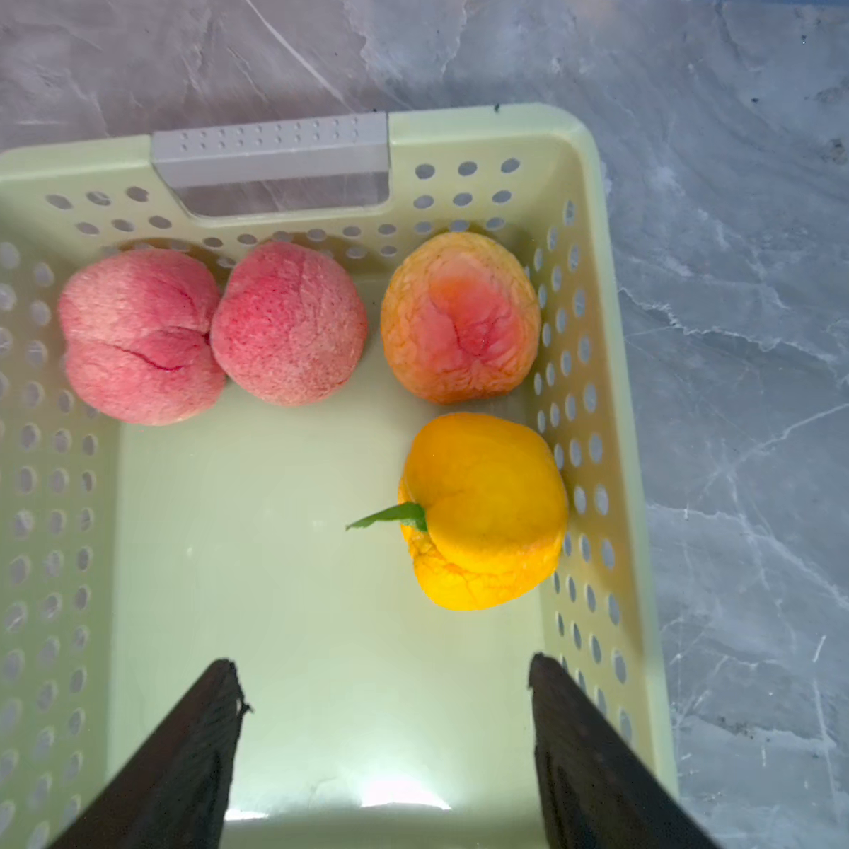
Taking the cleft pink peach as reference, the green leaf appears on the right side in the photo.
Looking at the gripper, you'd find the pale green perforated plastic basket at (34, 514) off to the left in this shot.
Considering only the image's vertical axis, the way the pale green perforated plastic basket at (34, 514) lies from the cleft pink peach is down.
Vertical direction in the photo, the cleft pink peach to the green leaf: down.
